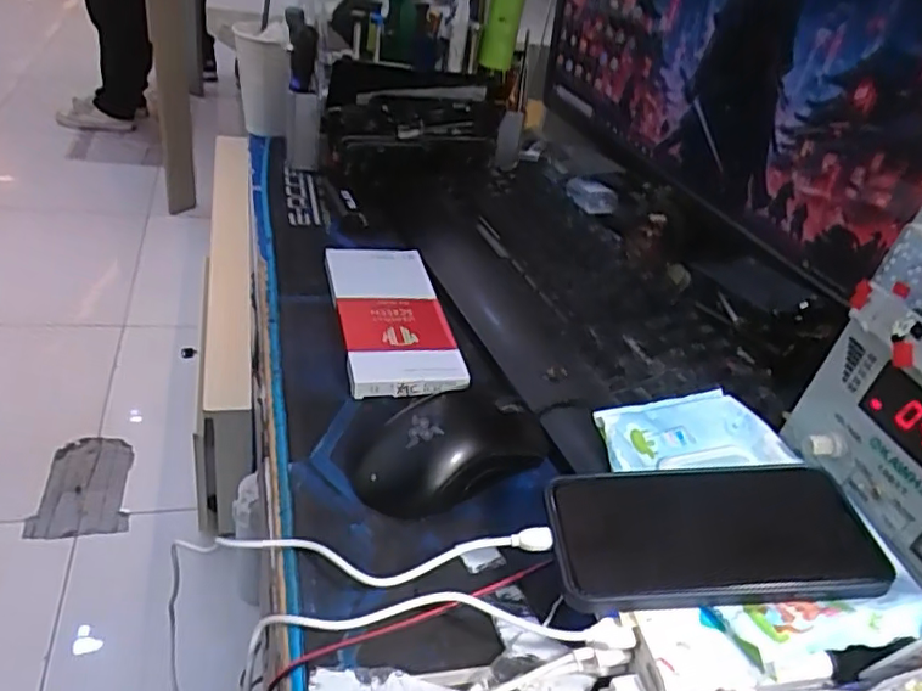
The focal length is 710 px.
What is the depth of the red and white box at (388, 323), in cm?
55.3
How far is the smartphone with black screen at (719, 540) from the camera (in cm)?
36.3
